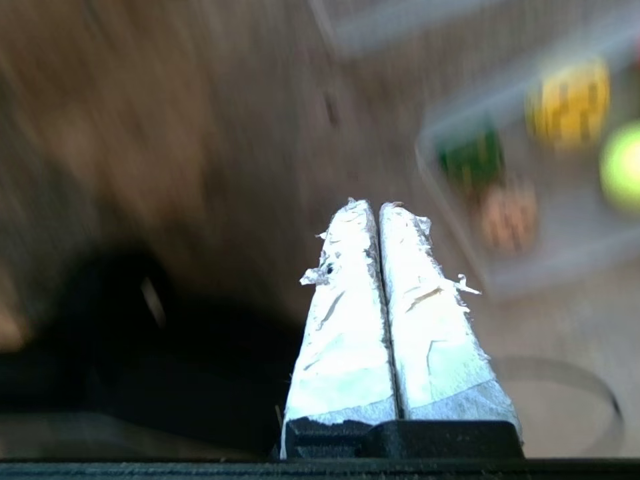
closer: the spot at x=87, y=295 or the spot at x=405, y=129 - the spot at x=405, y=129
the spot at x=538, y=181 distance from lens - 42.8cm
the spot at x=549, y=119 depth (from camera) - 34.3cm
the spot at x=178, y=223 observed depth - 52.5cm
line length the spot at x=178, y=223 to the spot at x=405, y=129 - 28.8cm
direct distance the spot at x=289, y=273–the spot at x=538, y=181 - 30.5cm
